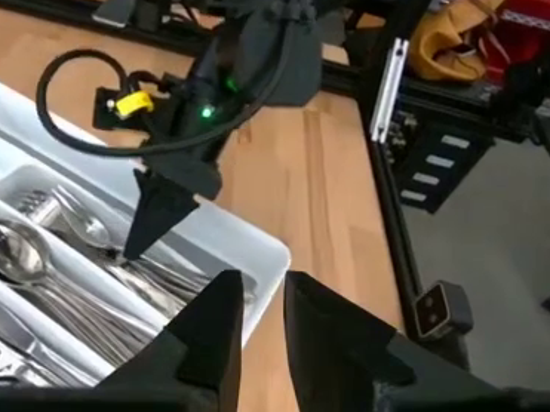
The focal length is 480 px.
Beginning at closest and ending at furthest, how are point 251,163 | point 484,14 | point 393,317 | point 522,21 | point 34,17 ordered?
1. point 393,317
2. point 251,163
3. point 34,17
4. point 484,14
5. point 522,21

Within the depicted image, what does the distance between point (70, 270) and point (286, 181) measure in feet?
0.99

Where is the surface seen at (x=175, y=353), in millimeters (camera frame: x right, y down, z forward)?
(-14, 21, 65)

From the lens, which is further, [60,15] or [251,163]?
[60,15]

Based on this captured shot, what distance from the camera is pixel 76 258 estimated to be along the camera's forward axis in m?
0.39

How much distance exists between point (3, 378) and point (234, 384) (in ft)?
1.05

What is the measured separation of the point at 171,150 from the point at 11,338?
0.20 metres

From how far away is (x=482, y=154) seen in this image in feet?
2.85

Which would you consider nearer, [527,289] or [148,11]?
[148,11]

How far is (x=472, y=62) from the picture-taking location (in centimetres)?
166.6

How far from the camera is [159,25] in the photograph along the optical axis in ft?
2.44

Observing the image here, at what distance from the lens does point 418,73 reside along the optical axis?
1.57 meters

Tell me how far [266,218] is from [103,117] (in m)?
0.24

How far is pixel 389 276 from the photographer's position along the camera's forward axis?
0.55m

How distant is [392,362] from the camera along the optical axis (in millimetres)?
67

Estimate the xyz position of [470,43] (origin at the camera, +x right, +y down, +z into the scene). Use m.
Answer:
(0.626, -0.528, 1.670)

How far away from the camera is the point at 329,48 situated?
934 millimetres

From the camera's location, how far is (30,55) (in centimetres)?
63.0

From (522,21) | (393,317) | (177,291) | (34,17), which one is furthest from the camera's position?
(522,21)

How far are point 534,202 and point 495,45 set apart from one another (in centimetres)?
97.3

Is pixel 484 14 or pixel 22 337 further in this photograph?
pixel 484 14

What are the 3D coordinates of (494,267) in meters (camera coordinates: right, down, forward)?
(0.837, 0.240, 1.993)

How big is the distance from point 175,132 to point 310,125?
0.38 m
